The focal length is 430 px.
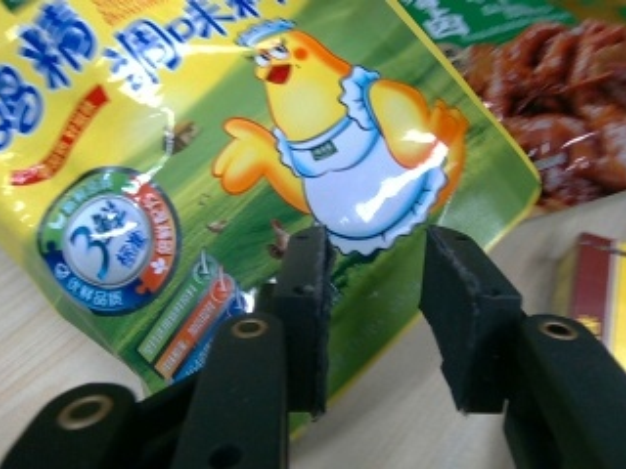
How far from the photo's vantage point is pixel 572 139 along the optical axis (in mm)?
175

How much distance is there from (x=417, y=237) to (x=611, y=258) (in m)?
0.067

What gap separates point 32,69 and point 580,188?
0.200 meters

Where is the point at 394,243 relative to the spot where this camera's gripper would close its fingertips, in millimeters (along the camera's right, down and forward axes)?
(8, -5, 17)

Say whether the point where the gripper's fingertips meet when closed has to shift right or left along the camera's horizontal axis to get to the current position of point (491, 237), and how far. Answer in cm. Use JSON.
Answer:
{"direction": "right", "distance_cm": 4.0}

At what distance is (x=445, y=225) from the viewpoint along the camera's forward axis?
13.1cm

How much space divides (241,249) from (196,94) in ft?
0.154

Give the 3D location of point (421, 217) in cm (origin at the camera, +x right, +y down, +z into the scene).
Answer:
(3.4, -0.5, 13.1)

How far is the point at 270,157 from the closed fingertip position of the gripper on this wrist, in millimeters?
44

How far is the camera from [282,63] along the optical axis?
0.128 metres

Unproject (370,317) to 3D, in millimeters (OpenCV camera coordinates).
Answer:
(18, 26, 131)

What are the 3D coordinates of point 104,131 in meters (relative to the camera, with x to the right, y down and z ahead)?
(-0.060, -0.030, 0.126)

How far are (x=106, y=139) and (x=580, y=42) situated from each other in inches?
8.57

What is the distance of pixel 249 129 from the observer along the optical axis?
4.92 inches

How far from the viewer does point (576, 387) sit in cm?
5.4

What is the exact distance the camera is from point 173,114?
12.5cm

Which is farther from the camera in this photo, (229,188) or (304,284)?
(229,188)

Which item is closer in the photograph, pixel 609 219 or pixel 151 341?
pixel 151 341

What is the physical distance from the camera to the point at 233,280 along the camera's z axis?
0.122m

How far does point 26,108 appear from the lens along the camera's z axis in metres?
0.132

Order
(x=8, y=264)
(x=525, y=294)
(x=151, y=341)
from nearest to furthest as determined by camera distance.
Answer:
(x=151, y=341) < (x=525, y=294) < (x=8, y=264)

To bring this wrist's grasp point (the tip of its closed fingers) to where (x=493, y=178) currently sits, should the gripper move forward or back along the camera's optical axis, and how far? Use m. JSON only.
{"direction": "forward", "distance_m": 0.022}

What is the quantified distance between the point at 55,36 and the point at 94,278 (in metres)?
0.073

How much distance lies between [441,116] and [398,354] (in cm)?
8.4

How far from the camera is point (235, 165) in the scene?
0.124 m

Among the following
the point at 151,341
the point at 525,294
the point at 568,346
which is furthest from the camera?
the point at 525,294
